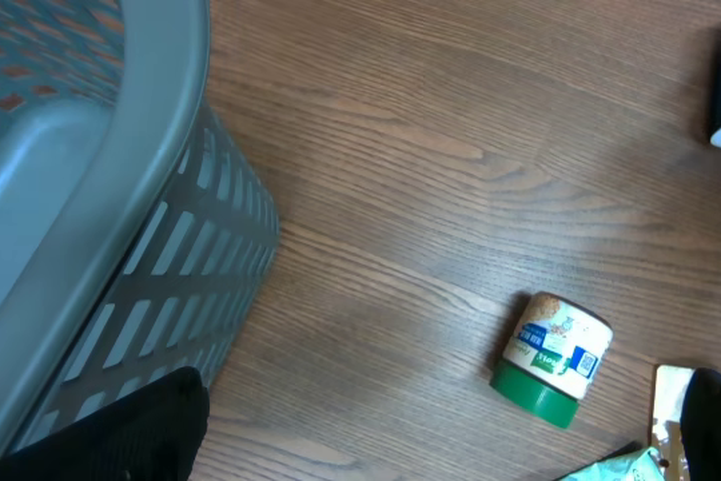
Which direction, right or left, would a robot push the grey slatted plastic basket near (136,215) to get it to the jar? Right
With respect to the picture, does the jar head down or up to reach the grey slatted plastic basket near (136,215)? Up
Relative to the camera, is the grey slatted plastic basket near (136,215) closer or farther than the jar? Closer
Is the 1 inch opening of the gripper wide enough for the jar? No
